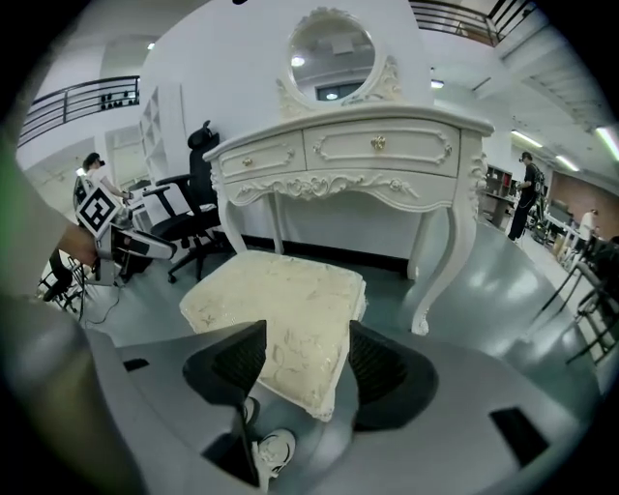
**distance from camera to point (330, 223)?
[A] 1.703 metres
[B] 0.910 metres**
B

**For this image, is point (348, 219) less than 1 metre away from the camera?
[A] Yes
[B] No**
A

